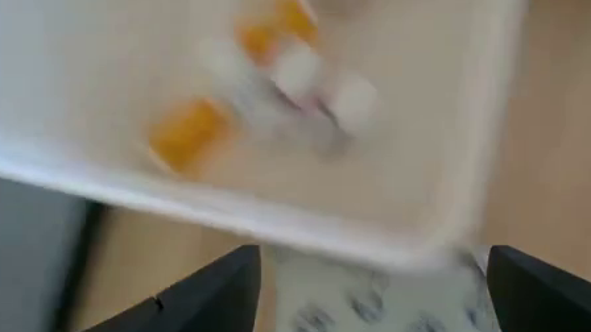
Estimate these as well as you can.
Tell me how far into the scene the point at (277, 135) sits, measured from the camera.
16.4 inches.

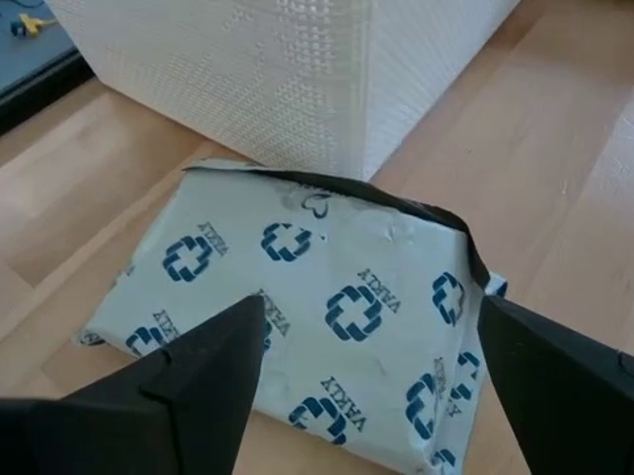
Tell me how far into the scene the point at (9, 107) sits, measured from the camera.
13.4 inches.

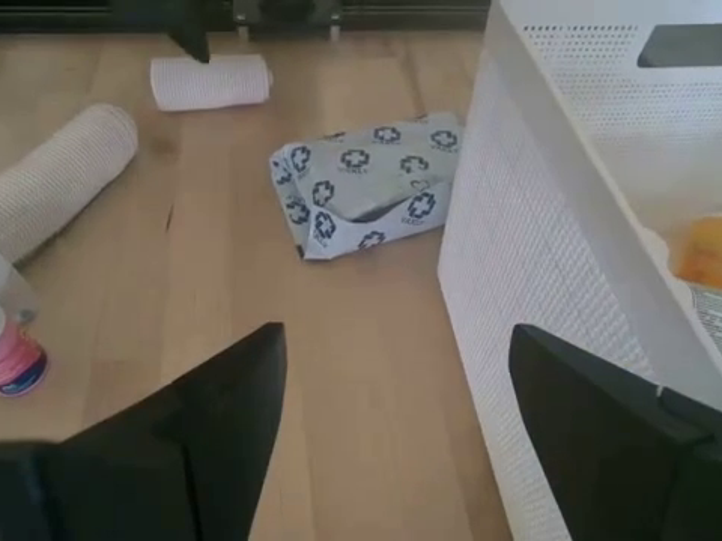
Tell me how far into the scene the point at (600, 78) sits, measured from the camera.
11.2 inches.

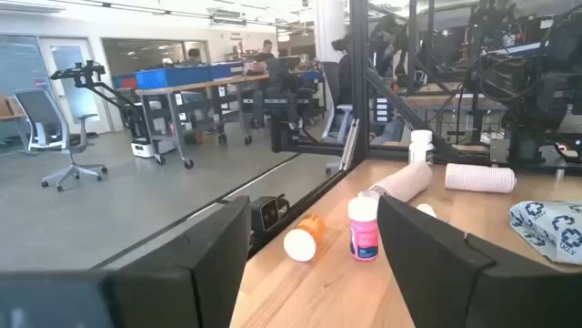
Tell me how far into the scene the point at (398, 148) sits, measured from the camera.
30.7 inches.

